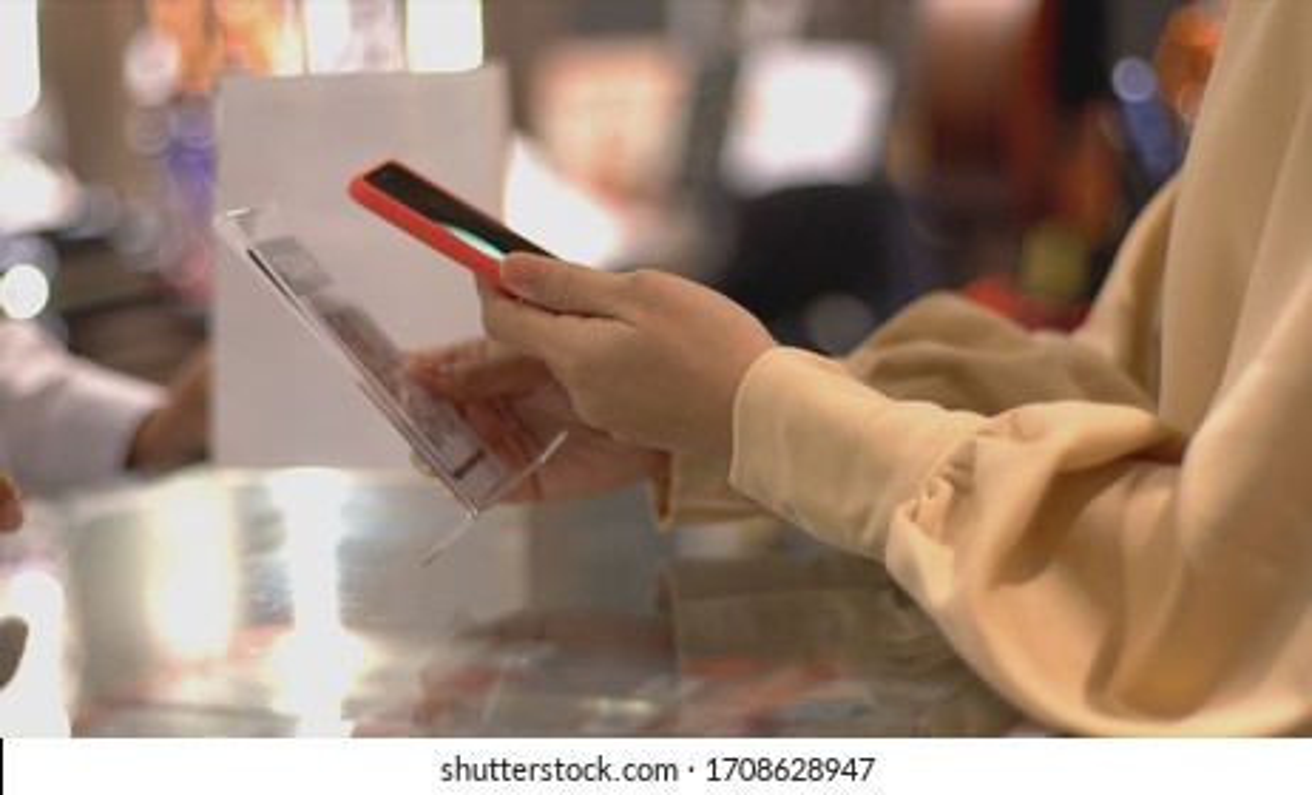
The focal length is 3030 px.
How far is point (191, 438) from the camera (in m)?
1.935
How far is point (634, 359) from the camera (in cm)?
134.8
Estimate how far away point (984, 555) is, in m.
1.225
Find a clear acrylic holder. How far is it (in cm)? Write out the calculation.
Position in the image: (379, 367)
Opposite edges: (234, 211), (501, 498)
Apparent size = sqrt((501 - 234)**2 + (498 - 211)**2) = 392 px
Real size ~ 19.0 cm
Depth = focal length * real size / apparent size = 3030 * 19.0 / 392 = 146.9 cm
